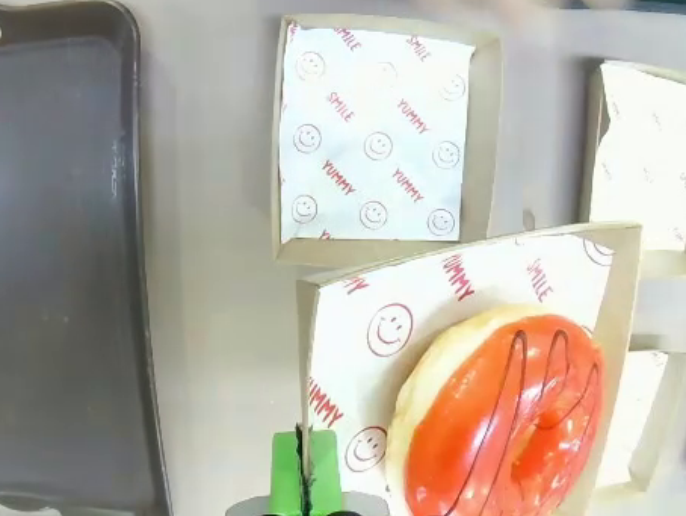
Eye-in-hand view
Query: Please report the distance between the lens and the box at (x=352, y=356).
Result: I'd say 15.0 cm.
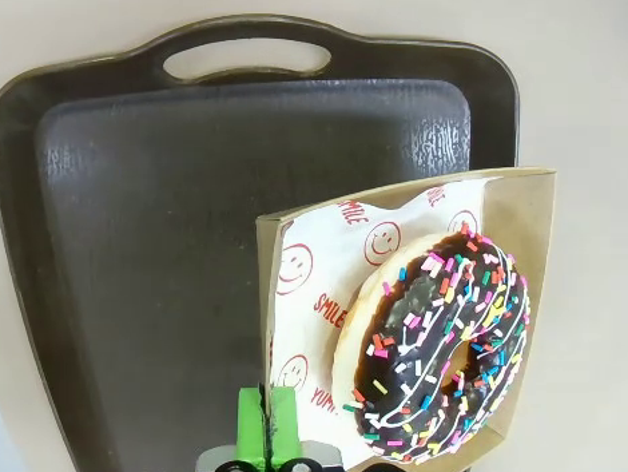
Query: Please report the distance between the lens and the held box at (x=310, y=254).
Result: I'd say 14.8 cm.
